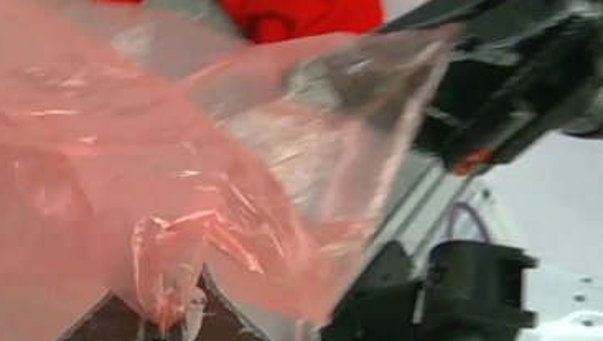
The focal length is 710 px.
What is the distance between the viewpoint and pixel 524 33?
0.961 ft

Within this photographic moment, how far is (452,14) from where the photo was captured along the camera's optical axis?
0.311m

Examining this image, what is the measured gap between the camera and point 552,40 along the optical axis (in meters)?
0.298

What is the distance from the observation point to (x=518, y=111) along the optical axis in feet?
1.033

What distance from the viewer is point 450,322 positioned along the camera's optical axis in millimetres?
542

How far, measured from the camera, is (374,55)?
1.016 feet

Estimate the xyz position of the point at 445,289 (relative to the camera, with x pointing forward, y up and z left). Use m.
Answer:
(0.552, -0.087, -0.102)

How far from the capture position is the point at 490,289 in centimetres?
54.6

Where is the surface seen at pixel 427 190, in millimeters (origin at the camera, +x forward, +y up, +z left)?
(799, -21, -130)

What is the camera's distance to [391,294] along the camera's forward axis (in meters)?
0.613

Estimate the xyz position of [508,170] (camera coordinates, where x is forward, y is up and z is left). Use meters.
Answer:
(0.865, 0.001, -0.229)

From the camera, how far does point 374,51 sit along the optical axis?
0.310m
